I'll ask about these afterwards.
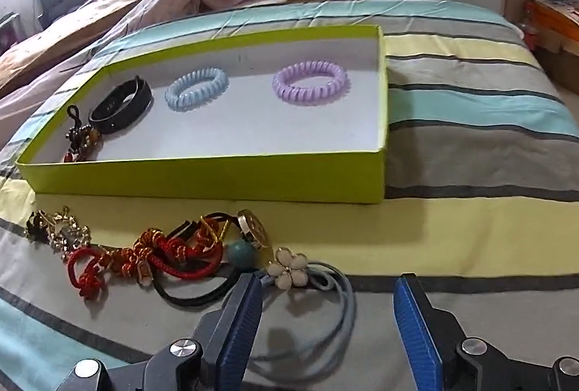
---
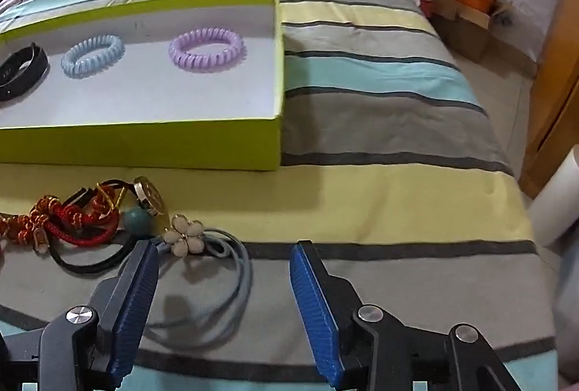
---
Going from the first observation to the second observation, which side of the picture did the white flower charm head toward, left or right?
left
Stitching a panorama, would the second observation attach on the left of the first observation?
no
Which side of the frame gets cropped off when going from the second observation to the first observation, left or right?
right
